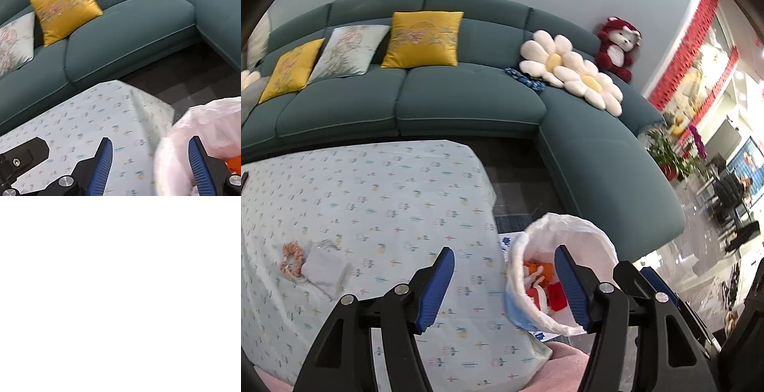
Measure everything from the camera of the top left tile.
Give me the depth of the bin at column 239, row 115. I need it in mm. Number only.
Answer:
338
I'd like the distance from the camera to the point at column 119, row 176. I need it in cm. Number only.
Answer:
37.1
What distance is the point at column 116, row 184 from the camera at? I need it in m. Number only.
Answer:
0.361
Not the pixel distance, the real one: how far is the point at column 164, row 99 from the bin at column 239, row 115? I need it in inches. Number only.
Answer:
28.6
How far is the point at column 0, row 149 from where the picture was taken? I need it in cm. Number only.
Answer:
61.3
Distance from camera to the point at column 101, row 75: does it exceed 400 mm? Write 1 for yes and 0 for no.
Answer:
1
